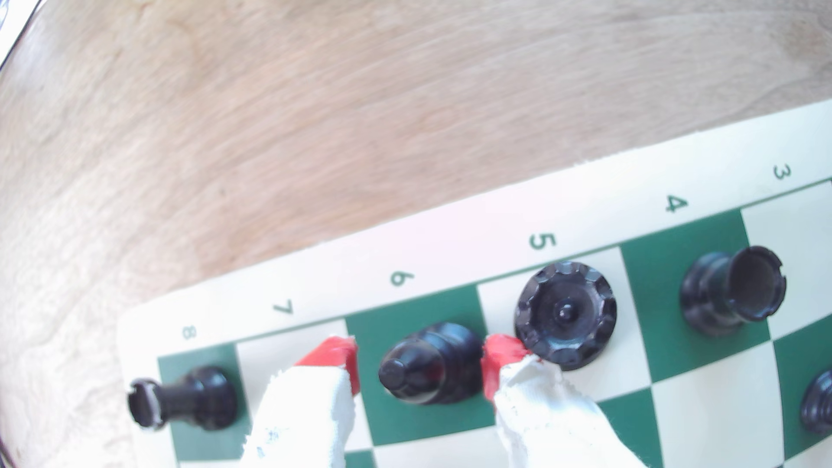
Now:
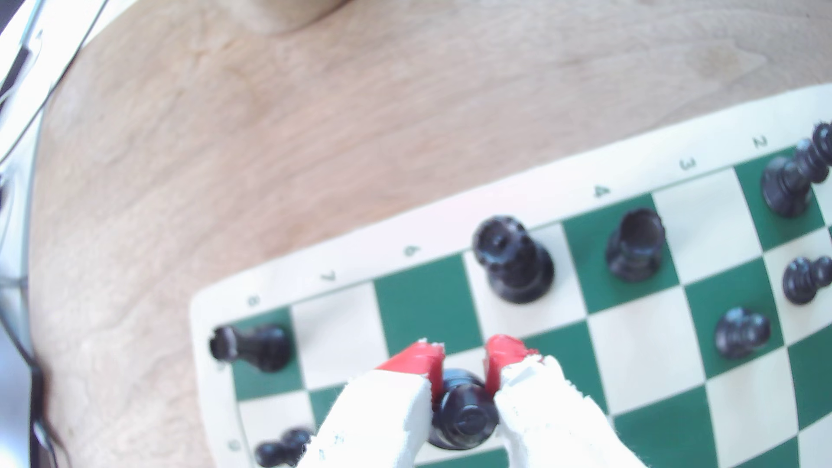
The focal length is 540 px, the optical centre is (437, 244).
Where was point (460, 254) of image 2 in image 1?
[474, 287]
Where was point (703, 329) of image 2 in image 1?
[791, 395]
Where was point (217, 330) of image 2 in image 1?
[137, 385]
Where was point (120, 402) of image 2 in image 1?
[58, 432]
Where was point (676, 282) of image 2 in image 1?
[766, 337]
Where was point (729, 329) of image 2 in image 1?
[821, 399]
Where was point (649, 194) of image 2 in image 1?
[738, 211]
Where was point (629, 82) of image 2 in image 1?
[706, 52]
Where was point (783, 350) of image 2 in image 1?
out of view
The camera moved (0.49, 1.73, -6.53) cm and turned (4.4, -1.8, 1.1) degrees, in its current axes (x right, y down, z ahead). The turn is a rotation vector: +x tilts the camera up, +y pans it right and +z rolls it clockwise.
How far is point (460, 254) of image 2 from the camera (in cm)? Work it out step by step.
In image 1: (474, 287)
Lens distortion: small
Corrected for the turn = (474, 287) rotated by (-4.4, 1.8, -1.1) degrees = (493, 328)
Disparity in y = 328 − 254 = 74 px
Pixels from centre = 328 − 244 = 84 px
Depth = (focal length × move down − pixels from centre × move ahead) ÷ disparity = (540 × 1.73 − 84 × (-6.53)) ÷ 74 = (934.2 − (-548.52)) ÷ 74 = 1482.72 ÷ 74 = 20.0 cm
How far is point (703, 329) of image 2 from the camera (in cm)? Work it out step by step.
In image 1: (791, 395)
Lens distortion: too large to triangulate
Estimated depth ≈ 16.8 cm
